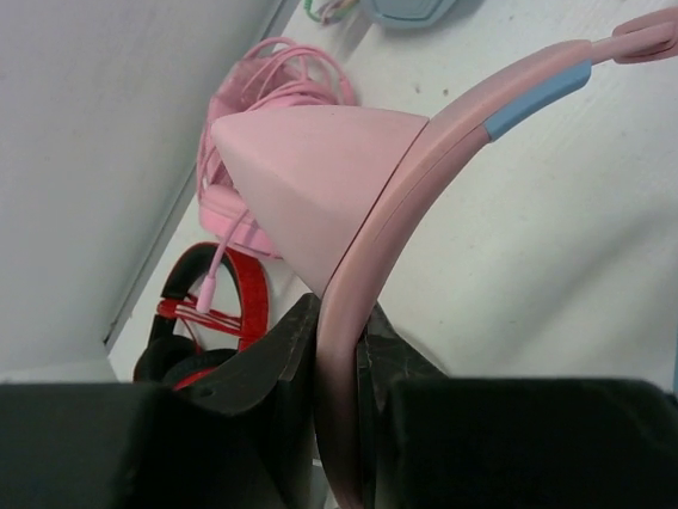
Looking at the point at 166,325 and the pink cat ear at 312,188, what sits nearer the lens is the pink cat ear at 312,188.
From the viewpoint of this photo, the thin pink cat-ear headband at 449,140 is 4 inches away.
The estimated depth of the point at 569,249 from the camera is 12 inches.
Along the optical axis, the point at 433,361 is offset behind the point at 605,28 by 3 inches.
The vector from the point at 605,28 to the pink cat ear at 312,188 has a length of 12 inches.
